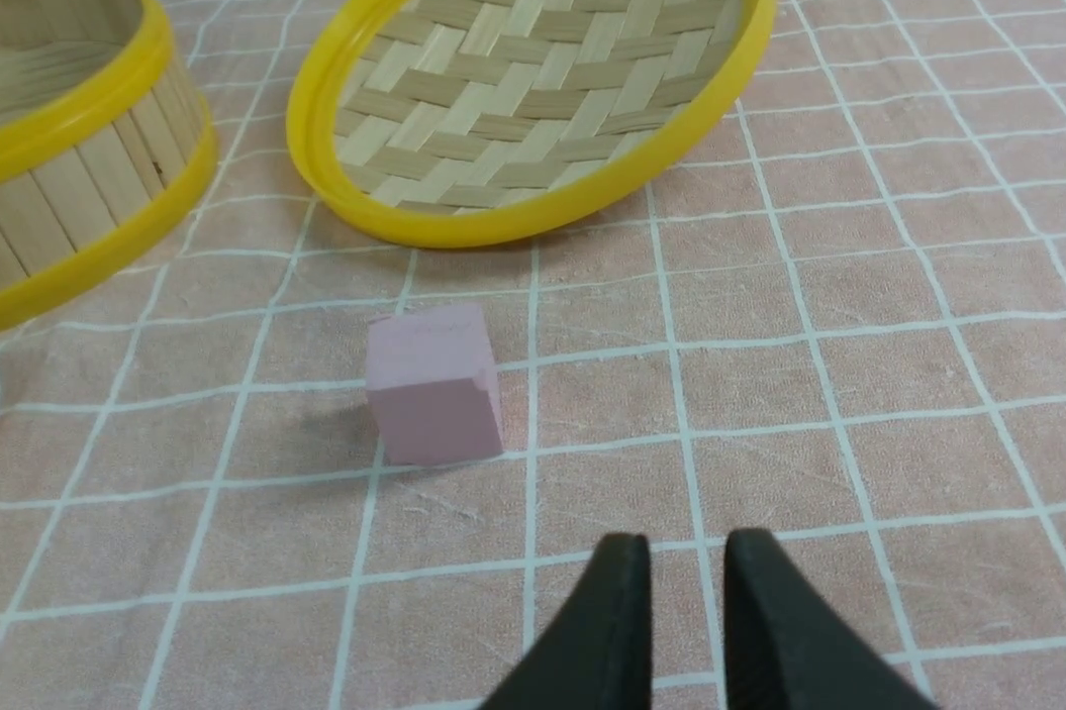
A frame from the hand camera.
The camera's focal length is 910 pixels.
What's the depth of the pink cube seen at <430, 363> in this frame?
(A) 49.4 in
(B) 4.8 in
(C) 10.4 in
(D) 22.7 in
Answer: (C) 10.4 in
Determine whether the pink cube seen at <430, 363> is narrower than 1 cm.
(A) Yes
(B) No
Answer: (B) No
